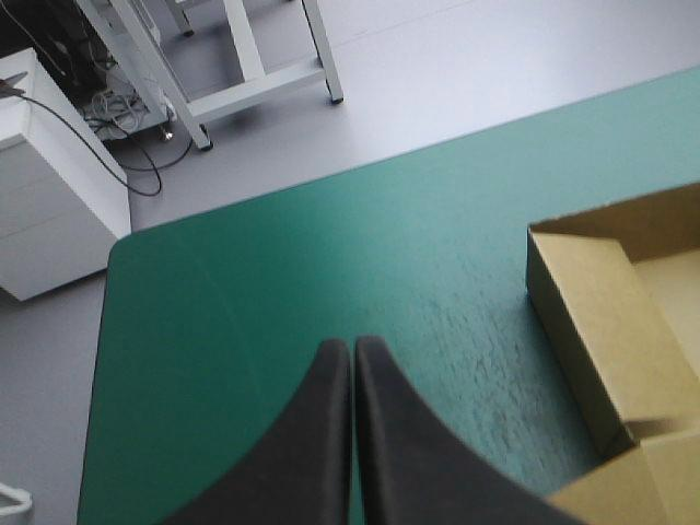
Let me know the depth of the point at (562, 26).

213.4 cm

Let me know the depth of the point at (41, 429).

156.8 cm

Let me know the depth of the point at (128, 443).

57.6 cm

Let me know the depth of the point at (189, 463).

54.7 cm

